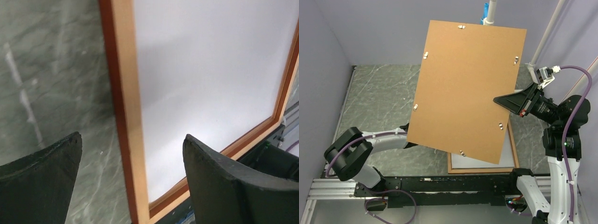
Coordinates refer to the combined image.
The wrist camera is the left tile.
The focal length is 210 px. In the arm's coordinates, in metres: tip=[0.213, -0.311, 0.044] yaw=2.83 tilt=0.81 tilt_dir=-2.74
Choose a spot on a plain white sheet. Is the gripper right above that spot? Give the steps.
Plain white sheet: pixel (211, 77)
Going straight down, the gripper lands at: (108, 121)
Error right in the image ~ 0.134 m
Error up in the image ~ 0.020 m
Image right, in the arm's axes = (cos(yaw), sin(yaw)) = (cos(2.83), sin(2.83)) = (-0.952, 0.307)
Image up, in the arm's axes = (-sin(yaw), cos(yaw)) = (-0.307, -0.952)
Move = error right * image right + error up * image up = 0.134 * (-0.952, 0.307) + 0.020 * (-0.307, -0.952) = (-0.134, 0.022) m
Target = tip + move = (0.213, -0.311) + (-0.134, 0.022) = (0.079, -0.289) m
Distance to move = sqrt((-0.134)**2 + 0.022**2) = 0.136 m
Lined up (within 0.02 m)? 0.136 >= 0.02, so no
